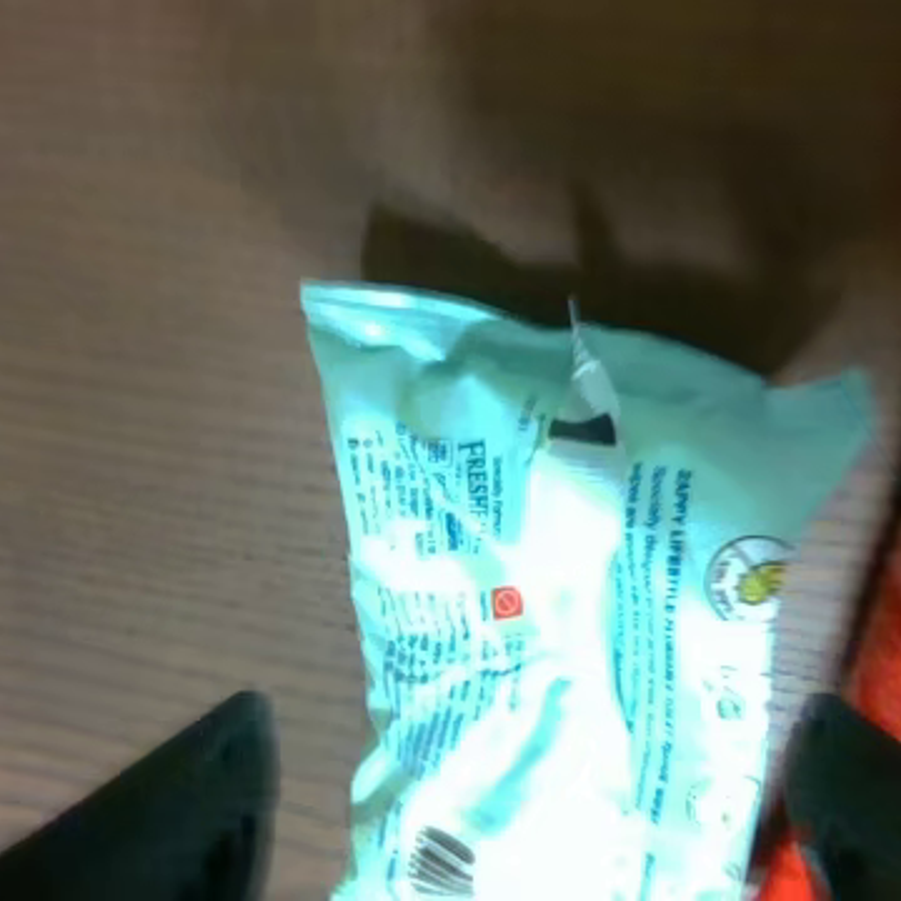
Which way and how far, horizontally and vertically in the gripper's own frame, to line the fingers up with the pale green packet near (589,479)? right: 0.9 centimeters, up: 2.2 centimeters
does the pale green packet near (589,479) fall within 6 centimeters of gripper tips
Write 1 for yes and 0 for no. 1
